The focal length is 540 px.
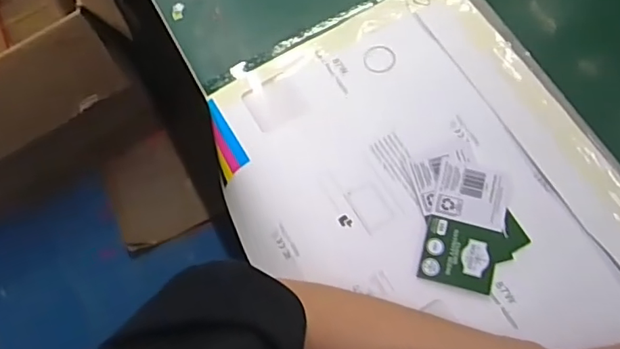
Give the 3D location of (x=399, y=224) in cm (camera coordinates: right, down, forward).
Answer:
(8.9, 5.0, 53.3)

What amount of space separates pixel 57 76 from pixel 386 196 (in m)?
0.775

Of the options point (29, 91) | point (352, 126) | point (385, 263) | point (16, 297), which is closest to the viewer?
point (385, 263)

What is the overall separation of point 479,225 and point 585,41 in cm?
75.1

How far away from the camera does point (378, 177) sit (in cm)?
55.5

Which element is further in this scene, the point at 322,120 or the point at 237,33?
the point at 237,33

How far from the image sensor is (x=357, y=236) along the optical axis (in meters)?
0.534

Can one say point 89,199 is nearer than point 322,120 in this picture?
No

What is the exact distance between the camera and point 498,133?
559 millimetres

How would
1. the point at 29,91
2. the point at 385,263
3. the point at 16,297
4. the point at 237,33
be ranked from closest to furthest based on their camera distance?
the point at 385,263 < the point at 237,33 < the point at 29,91 < the point at 16,297

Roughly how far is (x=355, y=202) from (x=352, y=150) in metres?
0.059

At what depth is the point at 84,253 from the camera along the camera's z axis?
1.345m

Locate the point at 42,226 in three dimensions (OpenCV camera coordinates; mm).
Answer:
(-671, 131, 1346)

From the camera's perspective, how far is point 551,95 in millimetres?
562

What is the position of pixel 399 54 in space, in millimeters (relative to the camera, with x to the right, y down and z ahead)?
(100, -134, 601)

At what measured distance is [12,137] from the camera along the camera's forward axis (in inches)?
42.76

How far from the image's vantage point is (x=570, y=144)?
544 millimetres

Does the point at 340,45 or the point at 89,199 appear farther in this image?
the point at 89,199

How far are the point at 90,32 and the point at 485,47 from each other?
2.404 feet

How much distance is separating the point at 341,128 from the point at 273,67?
0.109 meters

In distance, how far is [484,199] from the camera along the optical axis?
20.88 inches

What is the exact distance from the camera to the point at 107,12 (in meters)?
1.055

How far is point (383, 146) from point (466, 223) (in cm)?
11.6
